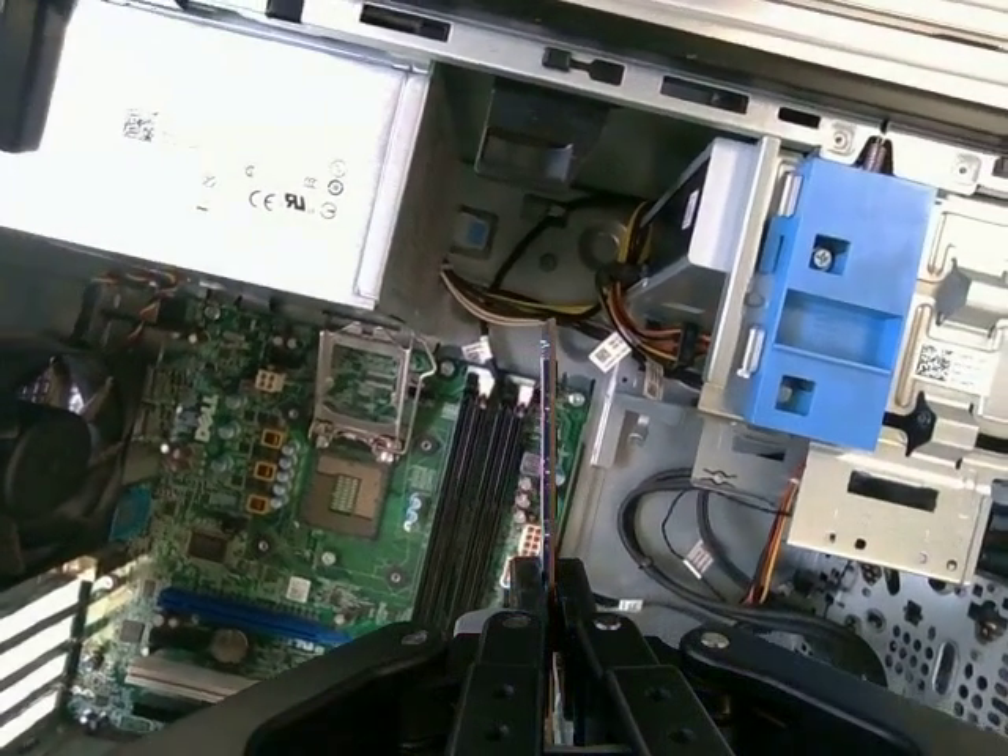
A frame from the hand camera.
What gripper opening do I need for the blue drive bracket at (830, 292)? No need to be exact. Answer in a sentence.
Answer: That'd be about 5 centimetres.
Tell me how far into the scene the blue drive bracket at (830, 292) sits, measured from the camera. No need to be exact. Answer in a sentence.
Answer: It's roughly 19 centimetres from the lens.
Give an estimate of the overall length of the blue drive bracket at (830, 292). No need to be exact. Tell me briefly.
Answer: Maybe 8 centimetres.
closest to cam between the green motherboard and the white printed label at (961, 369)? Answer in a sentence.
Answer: Pretty sure it's the white printed label.
